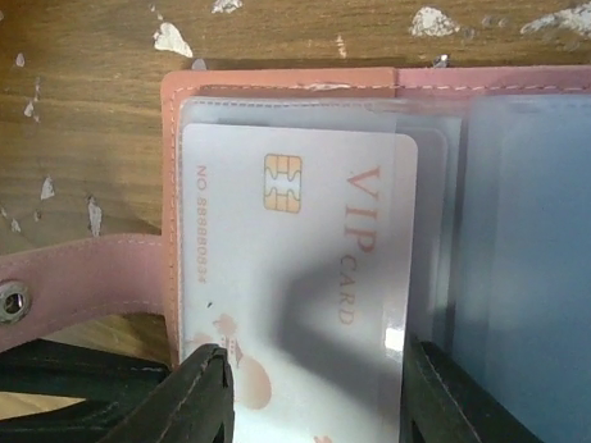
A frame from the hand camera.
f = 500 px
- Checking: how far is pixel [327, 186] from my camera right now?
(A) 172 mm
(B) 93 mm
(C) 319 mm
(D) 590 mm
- B
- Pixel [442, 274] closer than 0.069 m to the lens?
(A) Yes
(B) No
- B
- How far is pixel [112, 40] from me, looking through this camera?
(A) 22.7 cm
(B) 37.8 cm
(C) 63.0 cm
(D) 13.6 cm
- D
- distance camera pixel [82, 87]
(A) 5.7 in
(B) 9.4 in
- A
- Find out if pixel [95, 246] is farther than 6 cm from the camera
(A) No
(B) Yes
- B
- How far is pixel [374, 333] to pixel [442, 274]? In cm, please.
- 1.7 cm
